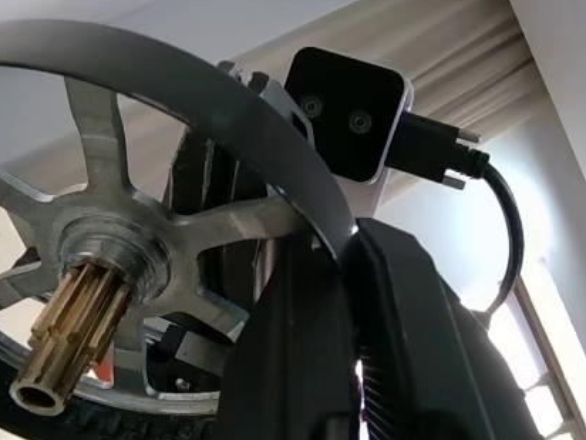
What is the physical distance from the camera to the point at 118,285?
0.102 m

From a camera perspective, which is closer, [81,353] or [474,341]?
[474,341]

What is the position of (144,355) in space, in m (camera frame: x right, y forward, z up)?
(-0.038, 0.142, -0.034)

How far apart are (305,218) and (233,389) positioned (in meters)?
0.026

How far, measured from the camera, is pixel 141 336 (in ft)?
0.434

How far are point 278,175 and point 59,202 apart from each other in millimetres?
48

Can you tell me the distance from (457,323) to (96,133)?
2.46 inches

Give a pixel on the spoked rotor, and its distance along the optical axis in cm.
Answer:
(97, 255), 9.9 cm

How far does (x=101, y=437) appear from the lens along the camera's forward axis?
0.146 m

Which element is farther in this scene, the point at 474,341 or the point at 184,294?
the point at 184,294

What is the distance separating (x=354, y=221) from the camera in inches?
3.60

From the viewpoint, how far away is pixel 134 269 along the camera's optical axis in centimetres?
10.1

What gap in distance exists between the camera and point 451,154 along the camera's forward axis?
195 mm

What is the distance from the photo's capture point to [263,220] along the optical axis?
0.092m

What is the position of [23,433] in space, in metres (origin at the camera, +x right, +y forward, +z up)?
(-0.070, 0.146, -0.056)

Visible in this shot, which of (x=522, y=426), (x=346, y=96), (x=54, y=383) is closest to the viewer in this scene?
(x=522, y=426)

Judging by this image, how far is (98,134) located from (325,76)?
114 millimetres

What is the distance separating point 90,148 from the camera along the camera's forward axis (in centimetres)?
9.2
